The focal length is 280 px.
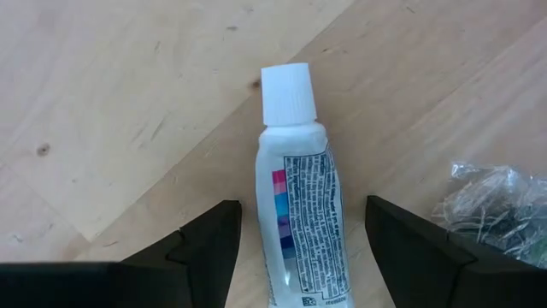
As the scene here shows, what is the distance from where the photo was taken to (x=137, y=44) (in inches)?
3.63

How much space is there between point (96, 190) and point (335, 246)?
3.50 inches

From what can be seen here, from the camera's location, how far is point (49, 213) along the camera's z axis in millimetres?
105

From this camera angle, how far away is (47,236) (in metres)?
0.11

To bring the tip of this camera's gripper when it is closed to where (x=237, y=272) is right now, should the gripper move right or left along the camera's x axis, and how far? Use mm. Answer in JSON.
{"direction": "left", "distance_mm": 25}

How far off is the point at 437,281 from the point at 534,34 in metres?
0.09

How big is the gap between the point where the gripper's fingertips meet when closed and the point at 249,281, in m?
0.04

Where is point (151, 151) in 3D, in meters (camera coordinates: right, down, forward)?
(-0.045, -0.002, 0.100)

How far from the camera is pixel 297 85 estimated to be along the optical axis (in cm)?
8.3

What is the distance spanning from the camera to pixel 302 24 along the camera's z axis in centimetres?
9.1

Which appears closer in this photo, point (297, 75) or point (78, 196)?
point (297, 75)

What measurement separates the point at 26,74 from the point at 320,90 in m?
0.10

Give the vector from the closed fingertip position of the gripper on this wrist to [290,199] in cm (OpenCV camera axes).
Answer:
(-0.6, -0.6, -2.3)

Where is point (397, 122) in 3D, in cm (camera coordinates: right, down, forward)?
(4.3, -1.2, 9.7)

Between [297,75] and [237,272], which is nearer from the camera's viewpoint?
[297,75]

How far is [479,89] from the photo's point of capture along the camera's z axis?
0.09 m

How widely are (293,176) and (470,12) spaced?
0.259 ft

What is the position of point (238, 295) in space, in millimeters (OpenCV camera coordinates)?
(-15, 56, 111)

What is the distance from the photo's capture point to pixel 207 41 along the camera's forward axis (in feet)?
0.30

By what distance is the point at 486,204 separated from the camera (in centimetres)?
10.2

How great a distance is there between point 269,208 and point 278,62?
48 mm

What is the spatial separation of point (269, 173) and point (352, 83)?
1.65 inches

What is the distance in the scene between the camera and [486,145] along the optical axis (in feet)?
0.32

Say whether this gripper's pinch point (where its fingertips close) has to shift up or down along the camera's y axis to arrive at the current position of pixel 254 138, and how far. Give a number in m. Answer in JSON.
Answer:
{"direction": "up", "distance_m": 0.026}
